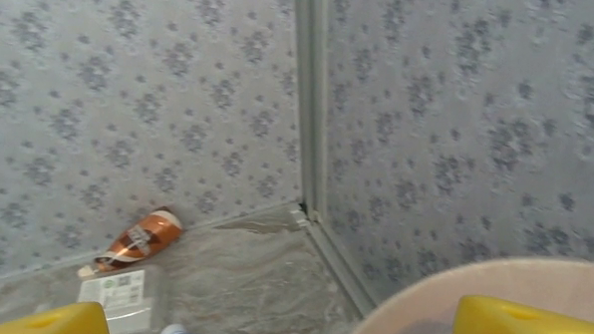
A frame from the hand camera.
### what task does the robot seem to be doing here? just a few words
probably picking up items

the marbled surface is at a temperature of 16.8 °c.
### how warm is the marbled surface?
the marbled surface is at 16.8 °c.

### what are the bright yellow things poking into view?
the gripper's fingers

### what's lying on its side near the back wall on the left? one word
bottle

### to reach the bin seen at (425, 299) do the jaws go right? Answer yes or no.
Yes

